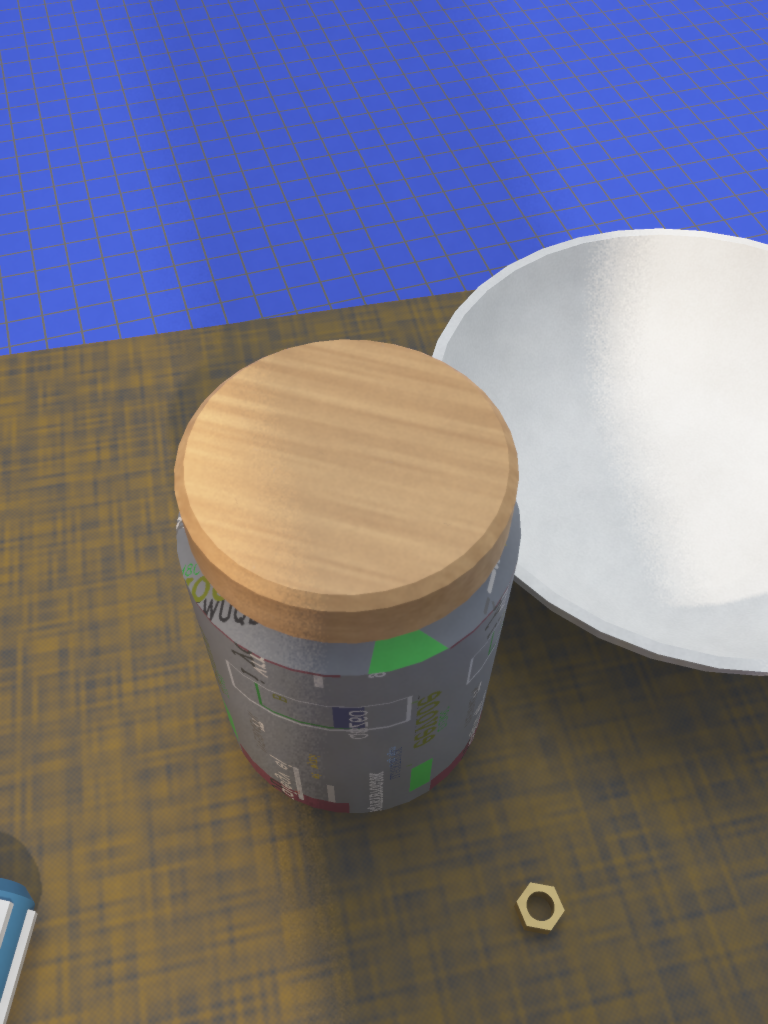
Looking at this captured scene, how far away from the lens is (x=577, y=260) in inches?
11.54

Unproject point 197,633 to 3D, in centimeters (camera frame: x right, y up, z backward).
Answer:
(-5.2, -3.4, -26.1)

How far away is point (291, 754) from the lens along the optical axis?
0.201 meters

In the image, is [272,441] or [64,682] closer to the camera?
[272,441]

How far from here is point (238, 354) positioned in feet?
1.061

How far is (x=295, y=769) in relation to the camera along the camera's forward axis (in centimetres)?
20.9

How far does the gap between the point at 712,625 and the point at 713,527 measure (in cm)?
3.6

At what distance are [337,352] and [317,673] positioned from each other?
0.062m

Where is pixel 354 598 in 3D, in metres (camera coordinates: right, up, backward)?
(-0.005, -0.014, -0.150)

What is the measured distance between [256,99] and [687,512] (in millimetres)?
273

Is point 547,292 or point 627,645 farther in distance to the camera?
point 547,292

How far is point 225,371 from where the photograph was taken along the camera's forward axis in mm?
319

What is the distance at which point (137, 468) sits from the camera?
294 millimetres

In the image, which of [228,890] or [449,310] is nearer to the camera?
[228,890]

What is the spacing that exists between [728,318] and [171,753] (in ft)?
0.712

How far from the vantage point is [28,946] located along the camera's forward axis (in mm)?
214

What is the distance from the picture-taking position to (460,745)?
22.2 centimetres
